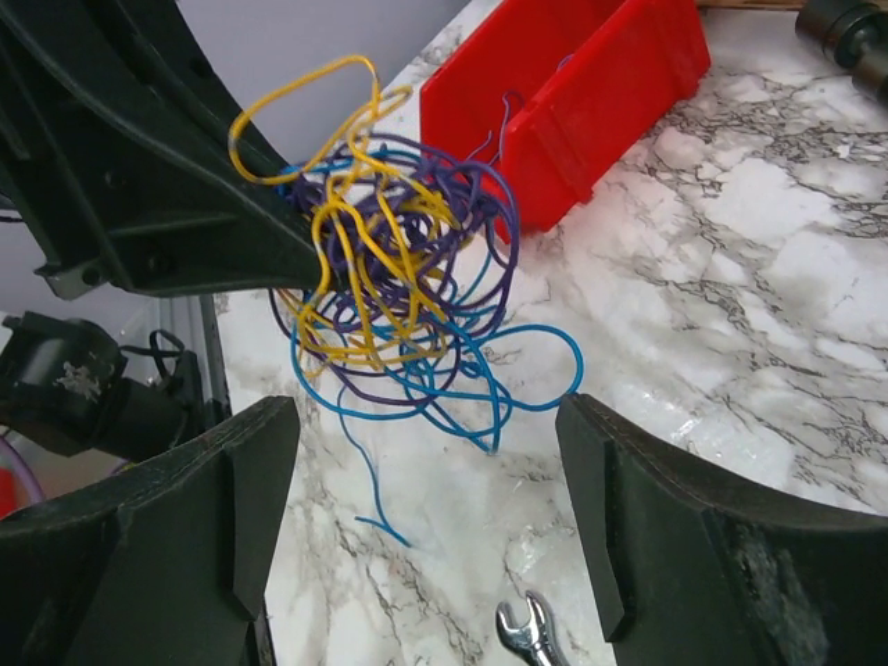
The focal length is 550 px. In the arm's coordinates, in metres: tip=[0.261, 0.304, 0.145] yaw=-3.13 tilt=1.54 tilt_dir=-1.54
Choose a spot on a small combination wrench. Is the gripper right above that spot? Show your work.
Small combination wrench: pixel (532, 641)
Where the gripper would land: (597, 537)
Error right in the image ≈ -0.034 m
Error up in the image ≈ -0.038 m
Image right, in the arm's axes = (cos(yaw), sin(yaw)) = (cos(-3.13), sin(-3.13)) = (-1.000, -0.012)
Image up, in the arm's axes = (-sin(yaw), cos(yaw)) = (0.012, -1.000)
Move = error right × image right + error up × image up = -0.034 × (-1.000, -0.012) + (-0.038) × (0.012, -1.000) = (0.034, 0.038) m
Target = tip + move = (0.261, 0.304) + (0.034, 0.038) = (0.295, 0.342) m
Distance to move = √(0.034² + 0.038²) = 0.051 m
Lined up (within 0.02 m)? 0.051 ≥ 0.02, so no
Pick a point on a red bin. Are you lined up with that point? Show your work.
Red bin: pixel (587, 72)
Where the gripper would land: (597, 537)
Error right in the image ≈ 0.064 m
Error up in the image ≈ 0.209 m
Image right, in the arm's axes = (cos(yaw), sin(yaw)) = (cos(-3.13), sin(-3.13)) = (-1.000, -0.012)
Image up, in the arm's axes = (-sin(yaw), cos(yaw)) = (0.012, -1.000)
Move = error right × image right + error up × image up = 0.064 × (-1.000, -0.012) + 0.209 × (0.012, -1.000) = (-0.061, -0.210) m
Target = tip + move = (0.261, 0.304) + (-0.061, -0.210) = (0.200, 0.094) m
Distance to move = √((-0.061)² + (-0.210)²) = 0.219 m
Lined up (within 0.02 m)? 0.219 ≥ 0.02, so no
